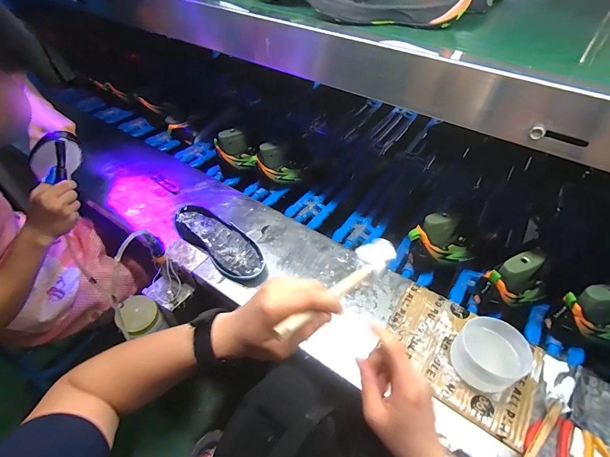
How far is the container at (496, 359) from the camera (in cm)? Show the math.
Edge pixels: (450, 354), (532, 354)
Actual size across the line of sight ~ 12.7 cm
Apparent size = 532 - 450 = 82 px
Focal length ~ 320 px
Depth = focal length * actual size / apparent size = 320 * 12.7 / 82 = 49.6 cm
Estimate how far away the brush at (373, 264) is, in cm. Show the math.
Edge pixels: (274, 329), (393, 245)
Actual size across the line of sight ~ 14.1 cm
Apparent size = sqrt((393 - 274)**2 + (329 - 245)**2) = 146 px
Depth = focal length * actual size / apparent size = 320 * 14.1 / 146 = 30.9 cm
